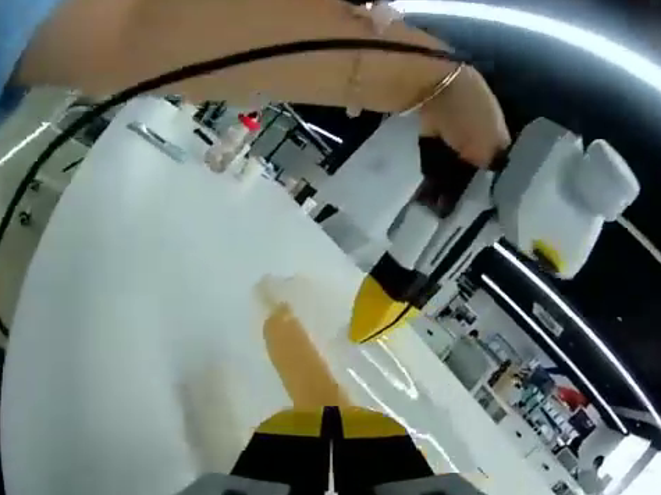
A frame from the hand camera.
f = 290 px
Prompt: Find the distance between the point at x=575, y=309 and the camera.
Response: Approximately 3.3 m

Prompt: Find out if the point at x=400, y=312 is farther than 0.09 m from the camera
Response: Yes

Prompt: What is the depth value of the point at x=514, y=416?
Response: Approximately 1.7 m

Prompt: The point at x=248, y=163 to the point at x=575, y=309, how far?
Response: Approximately 4.9 m

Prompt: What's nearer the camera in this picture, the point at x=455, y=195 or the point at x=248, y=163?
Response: The point at x=455, y=195

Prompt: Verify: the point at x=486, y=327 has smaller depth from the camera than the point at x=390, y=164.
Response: No

